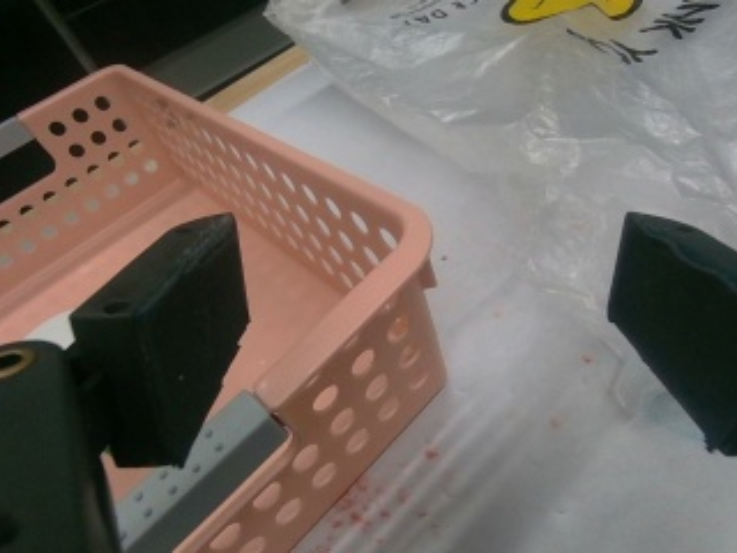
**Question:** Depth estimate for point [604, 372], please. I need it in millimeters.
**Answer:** 180 mm

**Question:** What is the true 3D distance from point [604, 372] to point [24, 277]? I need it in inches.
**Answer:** 13.6 in

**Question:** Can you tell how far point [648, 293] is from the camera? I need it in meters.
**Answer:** 0.091 m

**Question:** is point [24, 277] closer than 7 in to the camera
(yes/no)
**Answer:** No

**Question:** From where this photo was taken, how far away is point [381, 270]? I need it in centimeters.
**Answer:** 13.2 cm

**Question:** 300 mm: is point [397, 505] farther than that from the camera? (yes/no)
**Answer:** No

